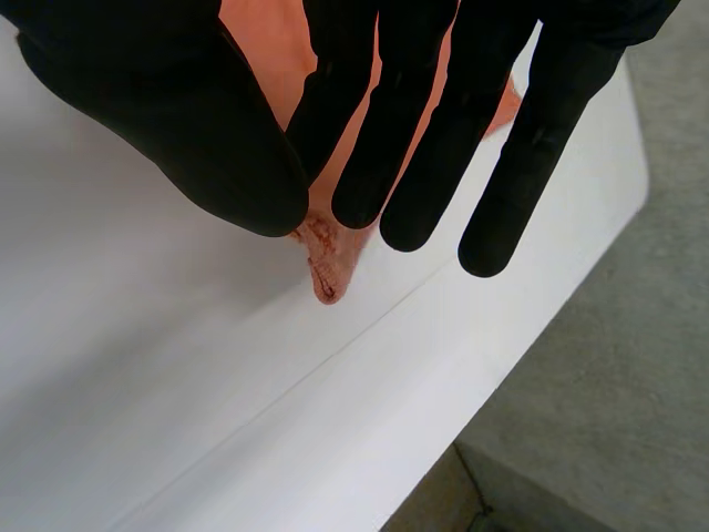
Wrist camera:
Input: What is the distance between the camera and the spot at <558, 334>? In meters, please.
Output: 0.909 m.
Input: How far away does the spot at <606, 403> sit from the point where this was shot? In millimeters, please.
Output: 906 mm.
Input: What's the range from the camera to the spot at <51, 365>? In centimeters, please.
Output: 18.6 cm.
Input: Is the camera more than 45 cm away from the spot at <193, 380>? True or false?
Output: False.
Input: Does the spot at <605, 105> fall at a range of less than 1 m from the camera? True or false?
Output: True.
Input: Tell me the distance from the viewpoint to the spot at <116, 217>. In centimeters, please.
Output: 20.3 cm.
